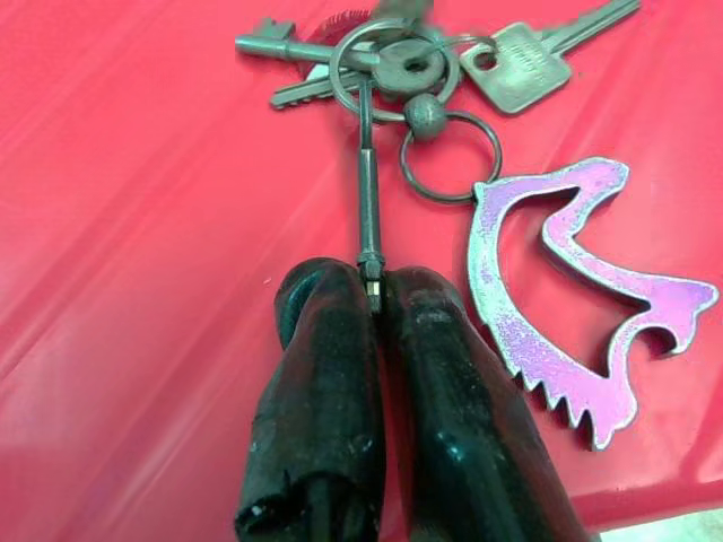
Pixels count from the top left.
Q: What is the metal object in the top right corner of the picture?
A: It is a key with a squarish head.
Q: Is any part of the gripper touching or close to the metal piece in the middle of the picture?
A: Yes, it is.
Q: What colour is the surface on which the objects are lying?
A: Red or pinkish red.
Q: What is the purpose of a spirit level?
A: A spirit level is used to check whether a surface is perfectly horizontal or vertical.
Q: Range to the keys near (395, 68), in mm?
A: It's roughly 122 millimetres from the lens.
